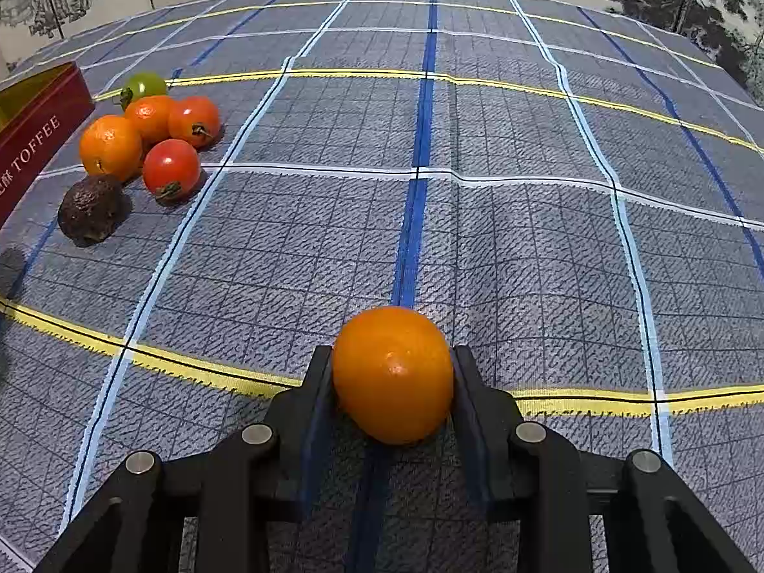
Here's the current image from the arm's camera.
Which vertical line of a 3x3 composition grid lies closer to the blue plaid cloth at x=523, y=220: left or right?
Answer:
right
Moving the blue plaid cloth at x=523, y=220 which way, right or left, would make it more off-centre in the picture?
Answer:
right
